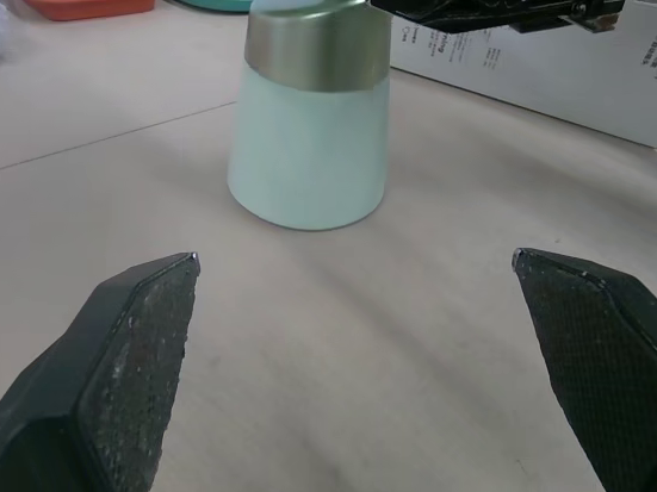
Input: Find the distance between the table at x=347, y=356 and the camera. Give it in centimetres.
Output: 17.1cm
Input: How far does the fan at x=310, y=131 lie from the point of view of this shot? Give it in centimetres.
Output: 20.0cm
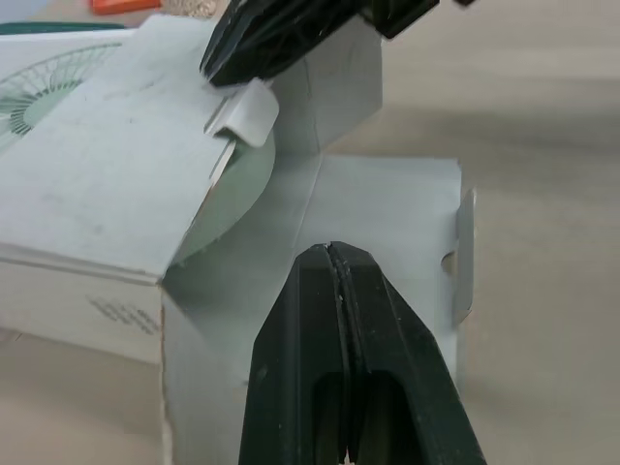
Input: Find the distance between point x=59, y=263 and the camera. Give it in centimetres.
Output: 11.7cm
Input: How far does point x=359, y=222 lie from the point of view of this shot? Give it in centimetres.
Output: 21.5cm
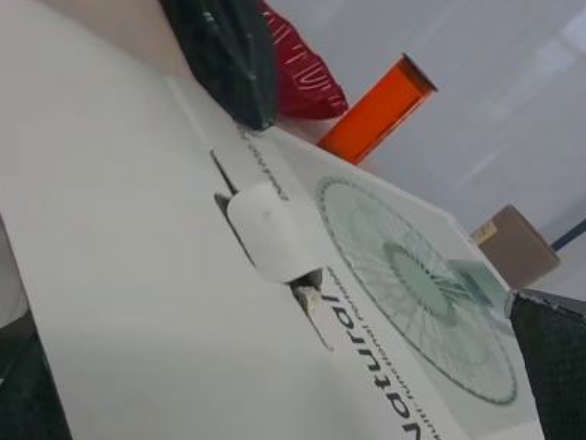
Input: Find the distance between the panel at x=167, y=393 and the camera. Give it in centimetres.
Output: 8.2cm
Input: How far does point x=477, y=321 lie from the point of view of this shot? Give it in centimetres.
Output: 24.8cm
